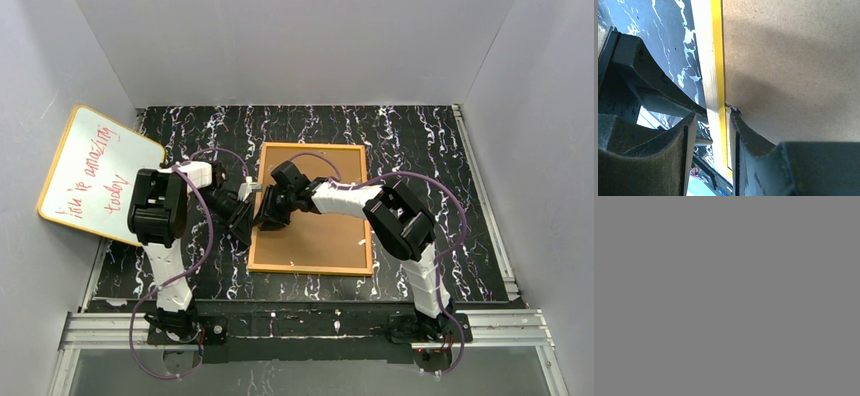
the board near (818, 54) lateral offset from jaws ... 51 millimetres to the right
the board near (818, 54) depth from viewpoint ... 83 millimetres
